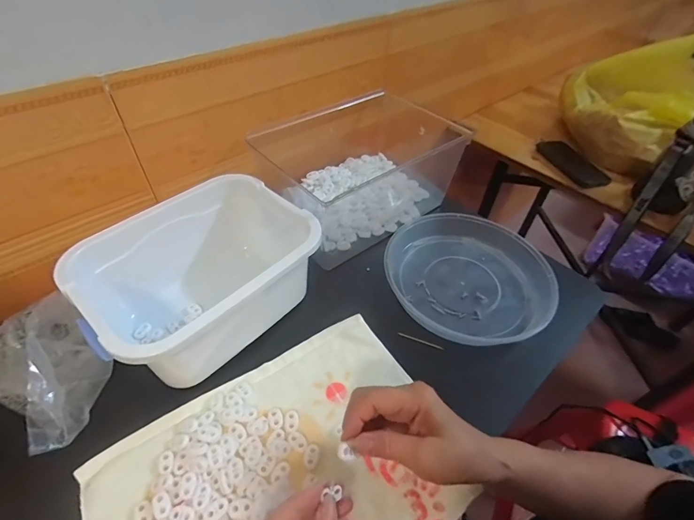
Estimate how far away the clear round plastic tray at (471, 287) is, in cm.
52.8
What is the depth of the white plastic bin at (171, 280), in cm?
44.2
